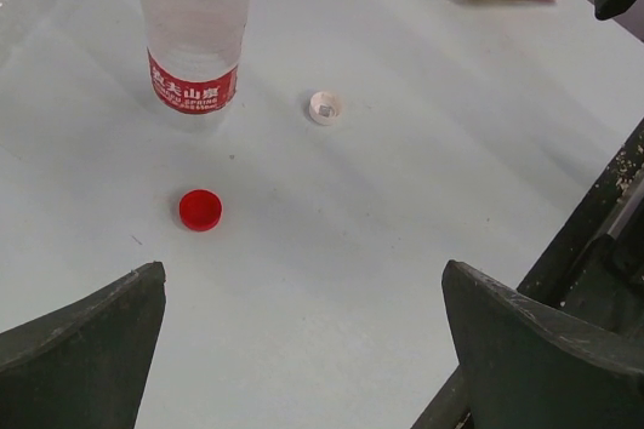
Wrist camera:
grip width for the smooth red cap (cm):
3
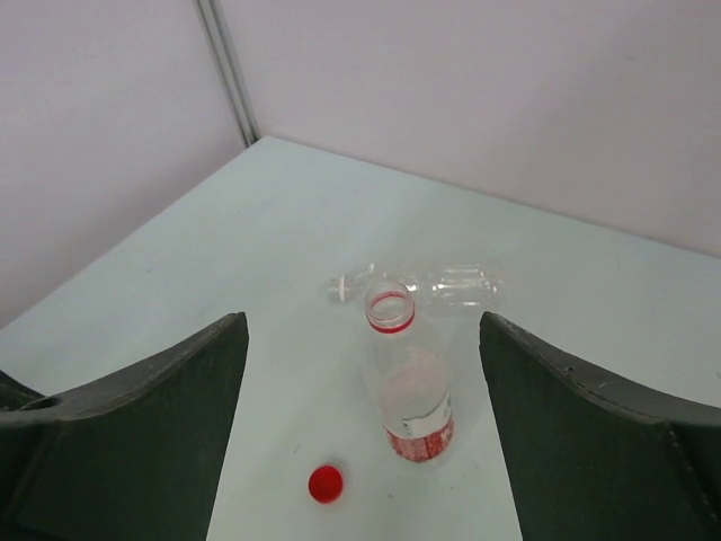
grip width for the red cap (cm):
3
